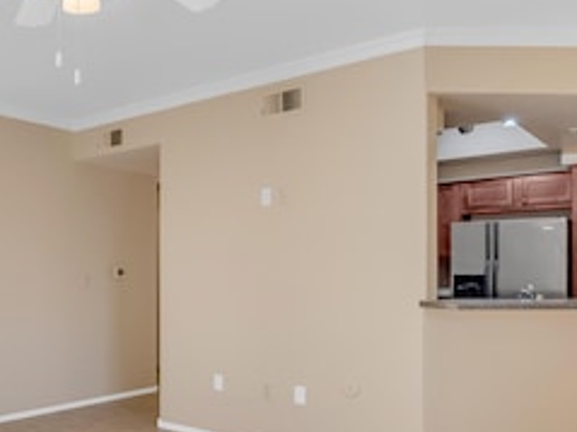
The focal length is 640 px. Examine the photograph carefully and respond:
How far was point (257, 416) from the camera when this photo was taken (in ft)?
15.0

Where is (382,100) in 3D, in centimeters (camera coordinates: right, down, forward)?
(50, -69, 427)

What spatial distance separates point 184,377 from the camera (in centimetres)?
491

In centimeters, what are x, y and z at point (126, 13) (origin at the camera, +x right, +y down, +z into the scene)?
(-90, -111, 352)

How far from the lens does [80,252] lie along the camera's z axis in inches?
226

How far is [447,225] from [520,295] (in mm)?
1106

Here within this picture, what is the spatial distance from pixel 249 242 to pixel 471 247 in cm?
286

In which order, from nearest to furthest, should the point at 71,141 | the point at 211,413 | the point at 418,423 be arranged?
the point at 418,423, the point at 211,413, the point at 71,141

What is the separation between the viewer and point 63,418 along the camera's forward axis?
5097 millimetres

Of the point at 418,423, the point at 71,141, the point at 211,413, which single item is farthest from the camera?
the point at 71,141

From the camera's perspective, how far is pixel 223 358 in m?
4.76

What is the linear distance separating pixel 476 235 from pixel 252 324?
294cm

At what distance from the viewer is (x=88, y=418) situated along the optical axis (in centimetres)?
515

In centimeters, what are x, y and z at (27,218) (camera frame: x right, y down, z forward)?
(-225, 1, 522)

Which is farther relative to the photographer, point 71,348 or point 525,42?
point 71,348

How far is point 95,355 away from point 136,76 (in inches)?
108

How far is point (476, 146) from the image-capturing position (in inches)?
268

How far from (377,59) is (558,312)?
182cm

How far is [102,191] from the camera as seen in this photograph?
607 cm

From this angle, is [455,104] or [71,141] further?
[71,141]

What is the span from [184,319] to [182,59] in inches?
76.9

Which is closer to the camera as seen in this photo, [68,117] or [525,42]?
[525,42]

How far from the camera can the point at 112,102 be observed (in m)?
5.21
